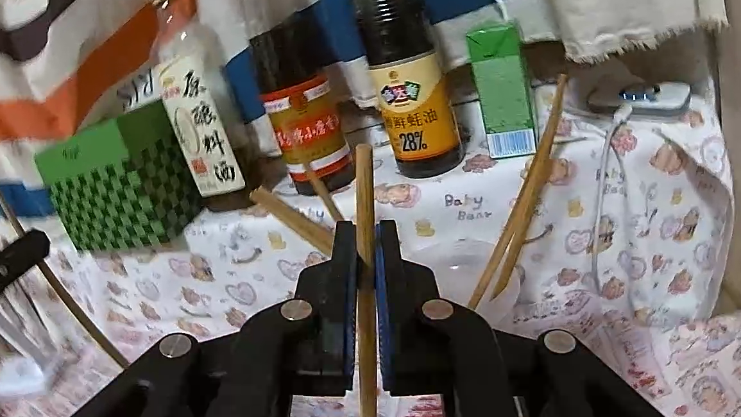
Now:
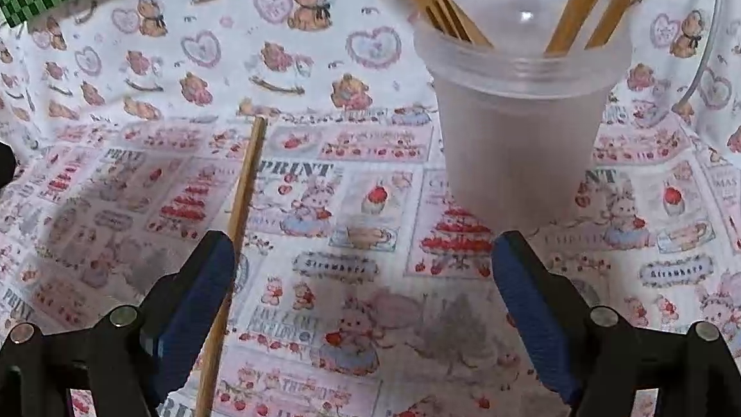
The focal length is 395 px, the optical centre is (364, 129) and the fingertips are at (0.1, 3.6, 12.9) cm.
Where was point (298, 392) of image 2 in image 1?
out of view
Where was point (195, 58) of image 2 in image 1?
[237, 299]
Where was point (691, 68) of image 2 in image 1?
[611, 255]
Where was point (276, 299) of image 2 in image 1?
out of view
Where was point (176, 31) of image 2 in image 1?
[221, 280]
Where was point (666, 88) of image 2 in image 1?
[591, 277]
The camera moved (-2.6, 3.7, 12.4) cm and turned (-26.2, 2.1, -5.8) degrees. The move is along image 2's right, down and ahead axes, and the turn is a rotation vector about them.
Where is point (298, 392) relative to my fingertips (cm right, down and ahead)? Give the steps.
Same point in image 1: out of view, so can't triangulate
Estimated depth ≈ 13.9 cm
Right of the camera ≈ -2.8 cm
Down from the camera ≈ 11.2 cm
Offset = (right, down, depth) − fingertips = (-2.8, 11.2, 13.9) − (0.1, 3.6, 12.9) = (-2.9, 7.6, 1.0) cm
Would closing now pinch that exact spot? no
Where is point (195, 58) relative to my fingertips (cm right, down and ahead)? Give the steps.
Same point in image 1: (237, 299)
Lens distortion: too large to triangulate
Estimated depth ≈ 28.5 cm
Right of the camera ≈ -13.2 cm
Down from the camera ≈ -5.6 cm
Offset = (right, down, depth) − fingertips = (-13.2, -5.6, 28.5) − (0.1, 3.6, 12.9) = (-13.3, -9.2, 15.6) cm
Would closing now pinch that exact spot? no
